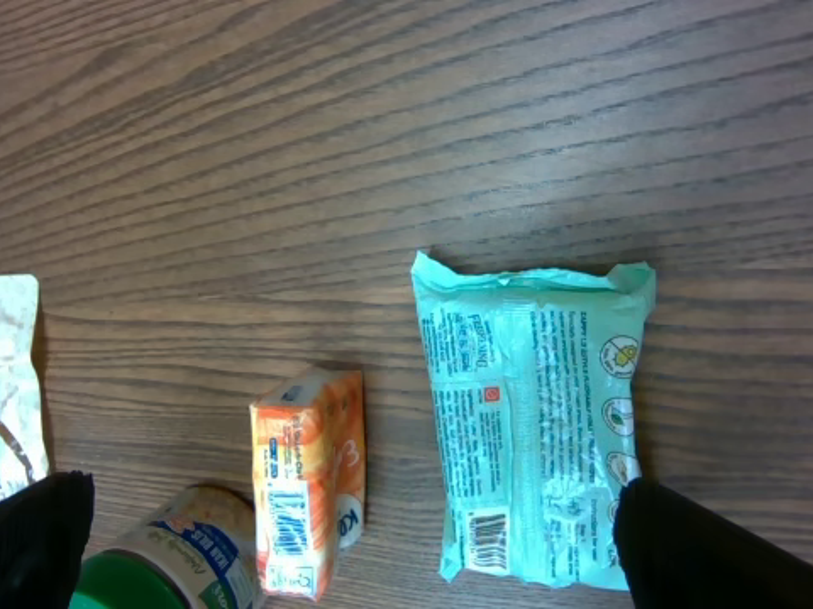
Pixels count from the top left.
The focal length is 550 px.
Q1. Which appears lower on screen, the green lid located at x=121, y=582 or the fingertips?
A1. The green lid located at x=121, y=582 is lower in the picture.

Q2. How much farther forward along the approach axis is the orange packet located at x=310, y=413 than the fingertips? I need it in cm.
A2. Counting only the direction the gripper points, the orange packet located at x=310, y=413 is ahead of the jaw tips by 8.2 cm.

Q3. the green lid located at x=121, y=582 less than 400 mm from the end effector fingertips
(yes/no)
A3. Yes.

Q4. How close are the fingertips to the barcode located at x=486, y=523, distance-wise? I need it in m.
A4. The distance separating the barcode located at x=486, y=523 from the fingertips is 0.122 m.

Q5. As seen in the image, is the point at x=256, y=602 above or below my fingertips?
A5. In the image, the point at x=256, y=602 is below the fingertips.

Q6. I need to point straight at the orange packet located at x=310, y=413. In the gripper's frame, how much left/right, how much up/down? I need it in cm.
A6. The alignment correction needed for the orange packet located at x=310, y=413 in the gripper's frame is 1.6 cm to the left and 4.1 cm down.

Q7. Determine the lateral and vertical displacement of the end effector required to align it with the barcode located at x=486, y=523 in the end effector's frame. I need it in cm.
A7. The sideways and vertical offset from the gripper's axis to the barcode located at x=486, y=523 is 4.7 cm to the right and 8.4 cm down.

